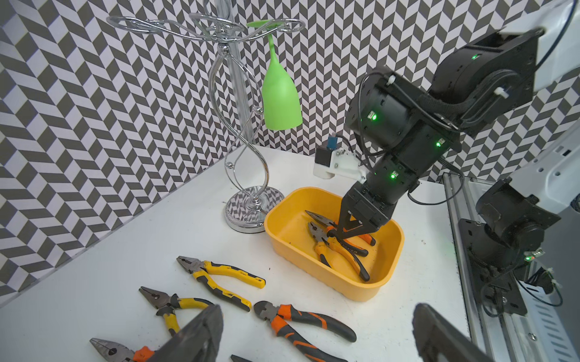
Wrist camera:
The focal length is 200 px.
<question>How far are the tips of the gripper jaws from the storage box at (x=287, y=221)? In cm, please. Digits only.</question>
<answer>36.4</answer>
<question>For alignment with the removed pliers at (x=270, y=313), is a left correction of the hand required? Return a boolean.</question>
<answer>True</answer>
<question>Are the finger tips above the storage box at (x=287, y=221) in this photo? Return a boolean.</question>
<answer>False</answer>
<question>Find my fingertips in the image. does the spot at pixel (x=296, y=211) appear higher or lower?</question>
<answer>Higher</answer>
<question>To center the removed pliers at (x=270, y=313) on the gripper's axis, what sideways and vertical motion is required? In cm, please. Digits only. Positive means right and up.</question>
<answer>(-5.5, -20.3)</answer>
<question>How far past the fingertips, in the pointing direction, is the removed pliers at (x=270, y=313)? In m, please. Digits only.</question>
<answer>0.135</answer>
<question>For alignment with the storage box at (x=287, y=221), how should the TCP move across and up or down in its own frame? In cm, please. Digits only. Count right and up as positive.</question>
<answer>(-4.4, -17.2)</answer>
